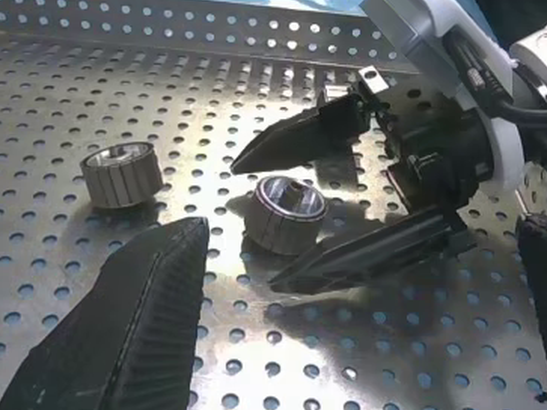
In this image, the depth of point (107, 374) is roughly 6.5 cm.
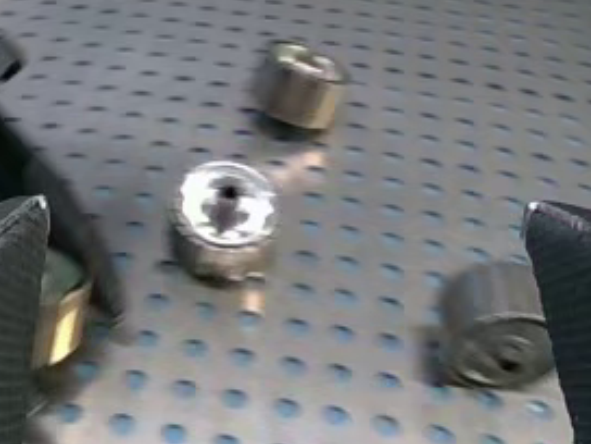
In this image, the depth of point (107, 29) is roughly 36.4 cm.
